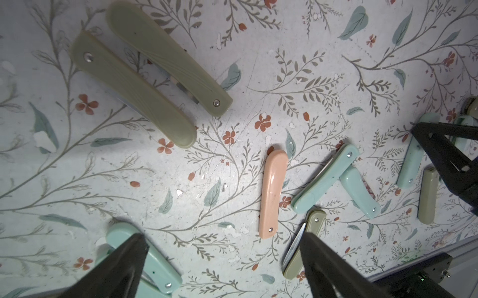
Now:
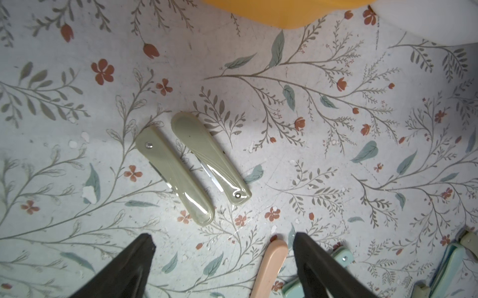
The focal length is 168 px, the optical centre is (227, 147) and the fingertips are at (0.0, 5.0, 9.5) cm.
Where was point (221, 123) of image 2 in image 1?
[173, 16]
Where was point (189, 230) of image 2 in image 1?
[174, 161]
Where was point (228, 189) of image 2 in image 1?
[205, 100]
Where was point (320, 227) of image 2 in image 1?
[318, 127]
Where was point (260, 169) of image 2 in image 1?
[236, 69]
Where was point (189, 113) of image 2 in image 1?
[126, 2]
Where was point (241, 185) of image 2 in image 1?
[217, 91]
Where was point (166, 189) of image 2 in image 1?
[133, 117]
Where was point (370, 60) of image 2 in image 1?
out of view
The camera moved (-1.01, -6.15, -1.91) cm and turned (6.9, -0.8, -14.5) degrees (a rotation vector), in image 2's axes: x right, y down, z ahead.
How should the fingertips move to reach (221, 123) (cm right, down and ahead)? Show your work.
Same point in image 1: (173, 16)
Lens distortion: small
Without the rotation = (173, 16) rotated by (-6.9, 0.8, 14.5) degrees = (209, 38)
Disparity in y = 38 - 123 = -85 px
Pixels from centre = 38 - 147 = -109 px
Depth = (focal length · move down - pixels from centre · move ahead) / disparity = (168 · (-6.15) - (-109) · (-1.91)) / (-85) = (-1033.2 - 208.19) / (-85) = -1241.39 / (-85) = 14.6 cm
Right of the camera = (x - centre x) · depth / focal length = (221 - 227) · 14.6 / 168 = -0.5 cm
Down from the camera = (y - centre y) · depth / focal length = (123 - 147) · 14.6 / 168 = -2.1 cm
Offset = (right, down, depth) - fingertips = (-0.5, -2.1, 14.6) - (0.0, 5.0, 9.5) = (-0.5, -7.1, 5.1) cm
Between the fingers? no
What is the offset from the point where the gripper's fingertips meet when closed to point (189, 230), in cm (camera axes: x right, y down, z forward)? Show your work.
Same point in image 1: (174, 161)
Lens distortion: small
Without the rotation = (174, 161) rotated by (-6.9, 0.8, 14.5) degrees = (172, 168)
Disparity in y = 168 - 230 = -62 px
Pixels from centre = 168 - 147 = 21 px
Depth = (focal length · move down - pixels from centre · move ahead) / disparity = (168 · (-6.15) - 21 · (-1.91)) / (-62) = (-1033.2 - (-40.11)) / (-62) = -993.09 / (-62) = 16.0 cm
Right of the camera ≈ -3.7 cm
Down from the camera ≈ 7.4 cm
Offset = (right, down, depth) - fingertips = (-3.7, 7.4, 16.0) - (0.0, 5.0, 9.5) = (-3.7, 2.4, 6.5) cm
Between the fingers? no
